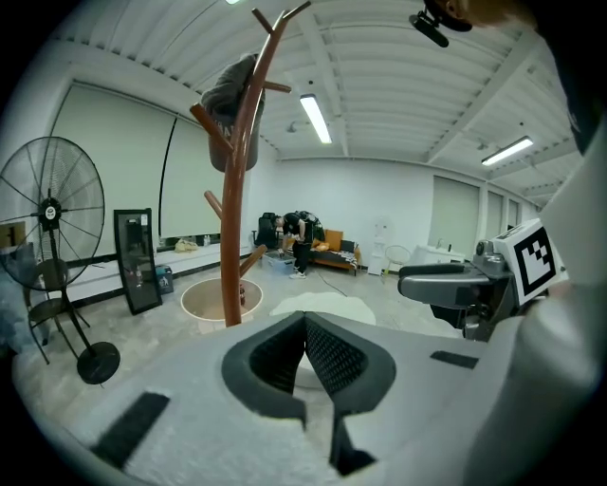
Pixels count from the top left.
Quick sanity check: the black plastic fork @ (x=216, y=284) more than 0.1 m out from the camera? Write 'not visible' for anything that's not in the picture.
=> not visible
